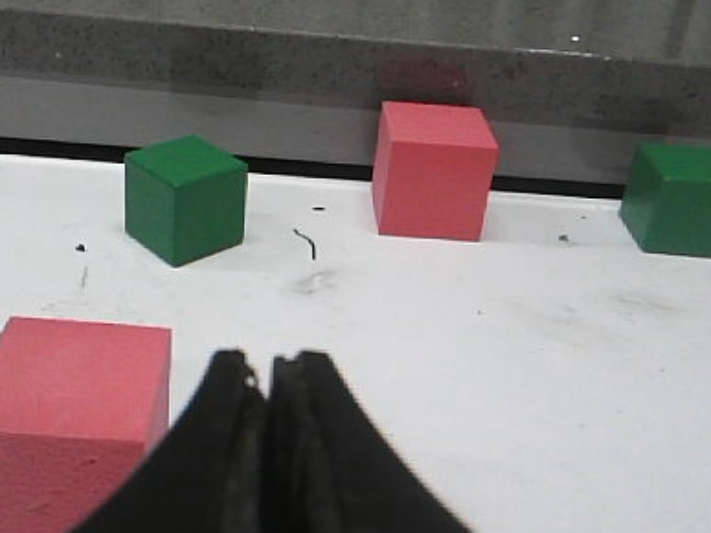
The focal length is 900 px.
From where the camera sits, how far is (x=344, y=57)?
1.789 ft

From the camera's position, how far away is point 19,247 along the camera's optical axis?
0.471 metres

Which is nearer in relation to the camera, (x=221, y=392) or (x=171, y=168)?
(x=221, y=392)

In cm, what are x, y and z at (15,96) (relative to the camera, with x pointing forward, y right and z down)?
(55.2, -21.5, -10.7)

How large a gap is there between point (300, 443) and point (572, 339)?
14.77 inches

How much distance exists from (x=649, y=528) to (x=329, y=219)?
0.252m

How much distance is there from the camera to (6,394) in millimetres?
283

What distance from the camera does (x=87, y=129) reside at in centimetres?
56.6

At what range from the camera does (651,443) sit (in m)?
0.400

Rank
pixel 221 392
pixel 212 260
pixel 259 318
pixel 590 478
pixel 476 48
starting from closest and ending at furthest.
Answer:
pixel 221 392, pixel 590 478, pixel 259 318, pixel 212 260, pixel 476 48

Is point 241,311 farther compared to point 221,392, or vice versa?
point 241,311

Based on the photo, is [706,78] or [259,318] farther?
[706,78]

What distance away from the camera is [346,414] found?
0.104 m

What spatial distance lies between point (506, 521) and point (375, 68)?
29.7 cm

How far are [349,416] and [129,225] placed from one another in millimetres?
406

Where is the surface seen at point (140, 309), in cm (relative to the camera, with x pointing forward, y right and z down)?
(43.6, -10.5, 2.1)

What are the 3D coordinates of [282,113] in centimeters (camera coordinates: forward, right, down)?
(56.5, -4.6, -9.7)

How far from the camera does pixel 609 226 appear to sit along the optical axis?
57.2 centimetres

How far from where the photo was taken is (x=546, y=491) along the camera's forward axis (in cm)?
36.7

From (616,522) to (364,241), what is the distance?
21.8 cm

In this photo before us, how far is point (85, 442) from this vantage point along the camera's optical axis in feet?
0.895

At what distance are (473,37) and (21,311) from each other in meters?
0.315

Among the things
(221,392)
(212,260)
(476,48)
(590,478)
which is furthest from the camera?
(476,48)
